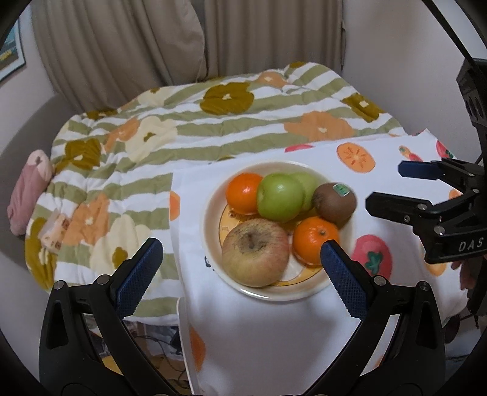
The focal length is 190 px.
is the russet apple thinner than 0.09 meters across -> yes
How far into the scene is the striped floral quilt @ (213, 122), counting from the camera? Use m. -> around 0.735 meters
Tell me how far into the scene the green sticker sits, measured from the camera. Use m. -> around 0.188 meters
